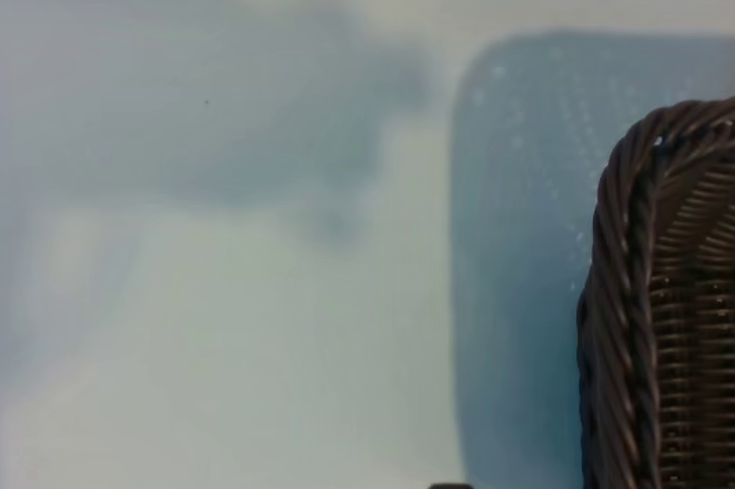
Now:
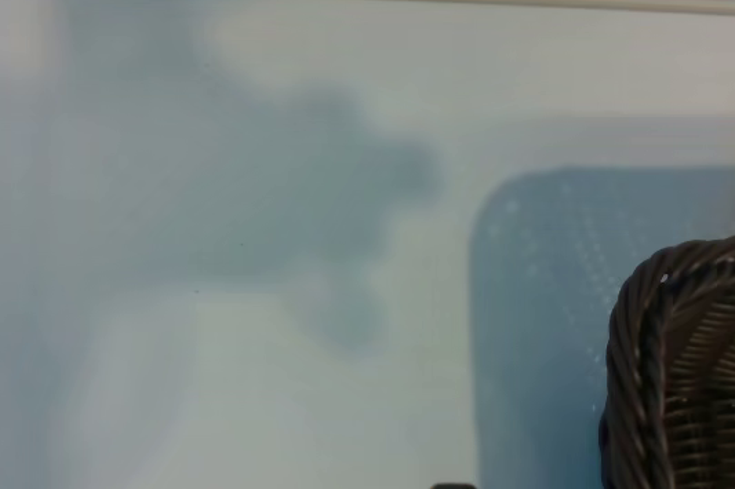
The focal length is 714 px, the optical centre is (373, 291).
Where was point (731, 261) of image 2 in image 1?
[729, 124]
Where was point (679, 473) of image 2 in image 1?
[658, 350]
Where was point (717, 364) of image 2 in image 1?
[703, 242]
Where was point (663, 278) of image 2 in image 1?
[658, 141]
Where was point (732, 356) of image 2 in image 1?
[719, 233]
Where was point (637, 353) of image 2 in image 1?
[626, 219]
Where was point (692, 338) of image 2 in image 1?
[681, 212]
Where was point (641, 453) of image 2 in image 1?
[624, 324]
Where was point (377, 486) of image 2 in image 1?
[345, 365]
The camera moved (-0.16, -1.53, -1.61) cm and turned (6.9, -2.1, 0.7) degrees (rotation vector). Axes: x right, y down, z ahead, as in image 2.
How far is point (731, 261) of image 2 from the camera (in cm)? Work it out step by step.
Same point in image 1: (729, 124)
Lens distortion: small
Without the rotation = (729, 124) rotated by (-6.9, 2.1, -0.7) degrees = (753, 206)
Parallax in y = 206 − 261 = -55 px
Pixels from centre = 206 − 291 = -85 px
Depth = (focal length × move down − pixels from centre × move ahead) ÷ parallax = (714 × (-1.53) − (-85) × (-1.61)) ÷ (-55) = (-1092.42 − 136.85) ÷ (-55) = -1229.27 ÷ (-55) = 22.4 cm
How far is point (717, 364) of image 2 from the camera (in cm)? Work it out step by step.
Same point in image 1: (703, 242)
Lens distortion: small
Without the rotation = (703, 242) rotated by (-6.9, 2.1, -0.7) degrees = (735, 324)
Parallax in y = 324 − 364 = -40 px
Pixels from centre = 324 − 291 = 33 px
Depth = (focal length × move down − pixels from centre × move ahead) ÷ parallax = (714 × (-1.53) − 33 × (-1.61)) ÷ (-40) = (-1092.42 − (-53.13)) ÷ (-40) = -1039.29 ÷ (-40) = 26.0 cm
